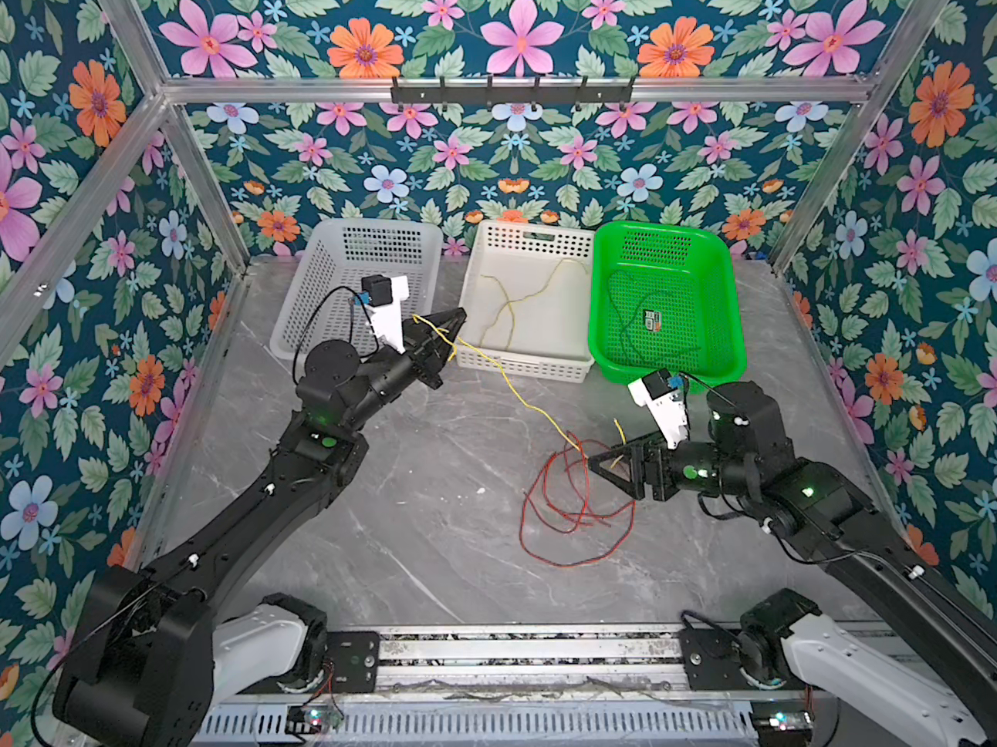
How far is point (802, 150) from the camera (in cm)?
105.6
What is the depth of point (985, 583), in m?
0.77
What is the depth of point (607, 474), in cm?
68.8
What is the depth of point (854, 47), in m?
0.91
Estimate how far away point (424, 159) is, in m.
1.07
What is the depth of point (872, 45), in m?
0.90
